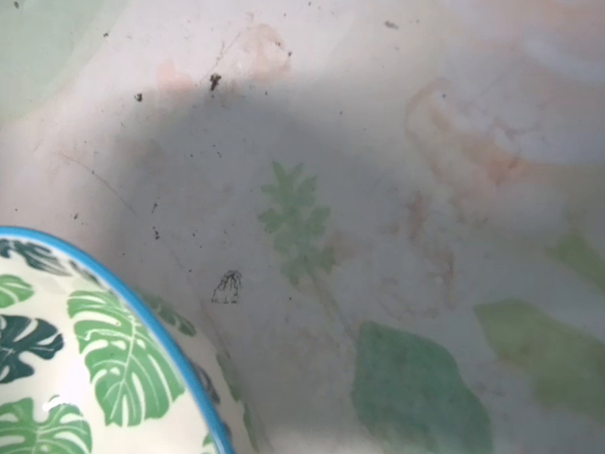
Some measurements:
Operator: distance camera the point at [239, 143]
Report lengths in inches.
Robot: 5.7 in
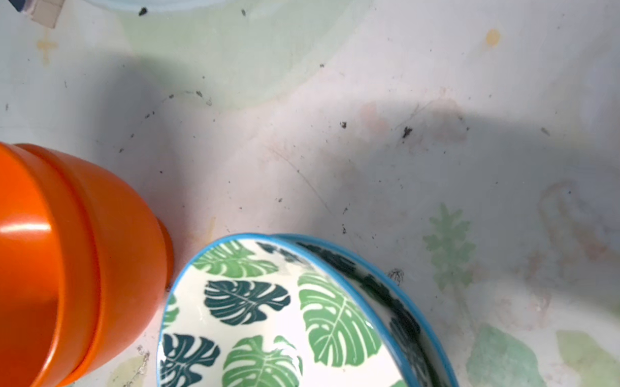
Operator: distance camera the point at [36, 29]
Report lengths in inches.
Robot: 11.4 in
